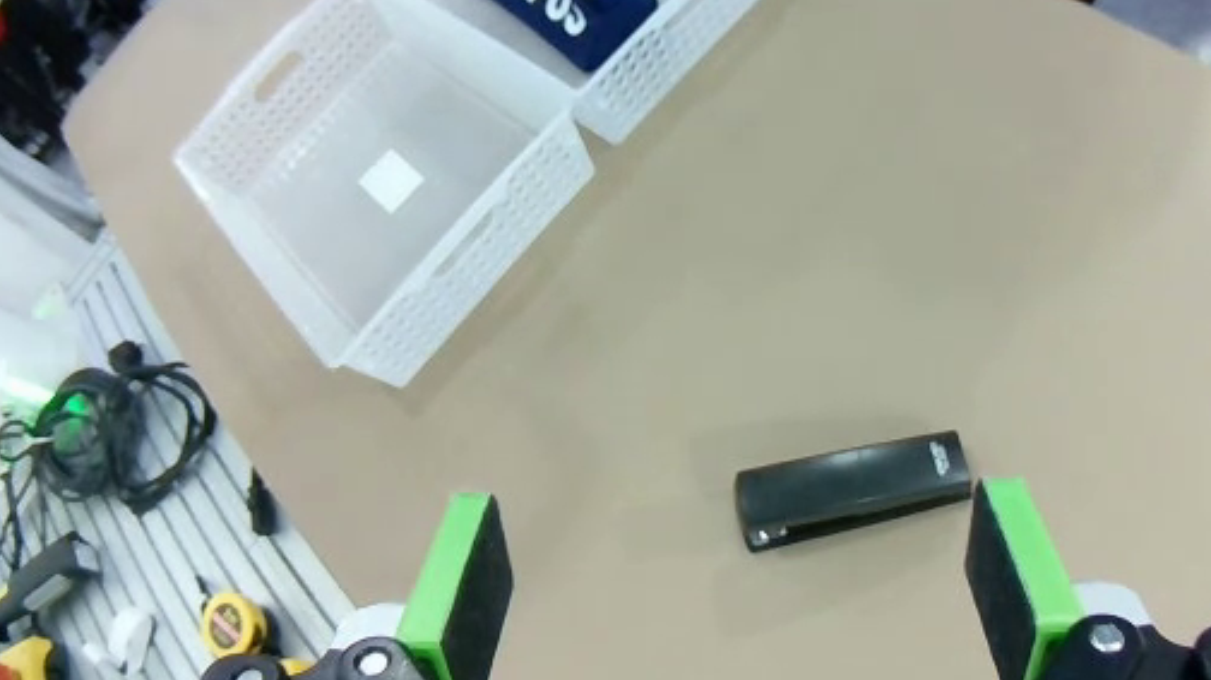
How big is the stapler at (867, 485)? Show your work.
Physical size ≈ 11.5 cm
Endpoints: (736, 514), (968, 463)
Size in pixels = sqrt((968 - 736)^2 + (514 - 463)^2) = 238 px
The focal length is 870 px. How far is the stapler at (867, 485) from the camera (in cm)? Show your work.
Depth = focal length * physical size / size in pixels = 870 * 11.5 / 238 = 42.0 cm
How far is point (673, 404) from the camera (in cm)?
48.7
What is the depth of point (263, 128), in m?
0.637
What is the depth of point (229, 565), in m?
0.657
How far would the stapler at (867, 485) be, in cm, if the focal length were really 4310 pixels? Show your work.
Depth = focal length * physical size / size in pixels = 4310 * 11.5 / 238 = 208.3 cm
